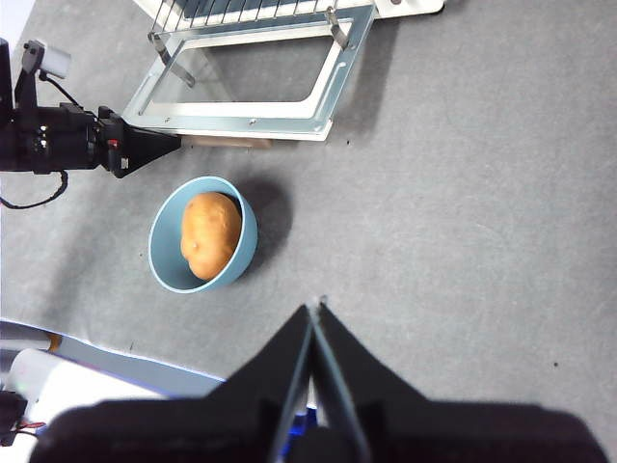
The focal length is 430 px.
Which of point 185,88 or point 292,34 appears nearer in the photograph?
point 292,34

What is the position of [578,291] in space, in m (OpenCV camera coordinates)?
(0.192, 0.045, 0.320)

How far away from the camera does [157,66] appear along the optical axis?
0.562 meters

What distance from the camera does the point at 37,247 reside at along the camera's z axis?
24.88 inches

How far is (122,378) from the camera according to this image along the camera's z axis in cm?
49.6

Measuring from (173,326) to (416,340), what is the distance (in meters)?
0.268

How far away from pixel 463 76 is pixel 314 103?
0.144m

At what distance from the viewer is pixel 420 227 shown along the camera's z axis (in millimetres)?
388

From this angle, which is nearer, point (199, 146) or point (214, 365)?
point (214, 365)

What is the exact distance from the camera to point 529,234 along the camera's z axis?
347mm

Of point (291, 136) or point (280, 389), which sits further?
point (291, 136)

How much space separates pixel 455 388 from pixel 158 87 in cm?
48.3

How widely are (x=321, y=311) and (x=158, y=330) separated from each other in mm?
413

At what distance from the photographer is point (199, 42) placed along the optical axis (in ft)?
1.839

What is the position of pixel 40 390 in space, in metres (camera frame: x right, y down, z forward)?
(-0.344, 0.200, 0.543)

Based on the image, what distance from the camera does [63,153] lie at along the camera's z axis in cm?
43.4

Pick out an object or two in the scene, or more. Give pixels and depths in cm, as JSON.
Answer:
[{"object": "bowl", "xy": [249, 231], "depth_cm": 41.5}]

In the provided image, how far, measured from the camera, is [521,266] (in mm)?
342
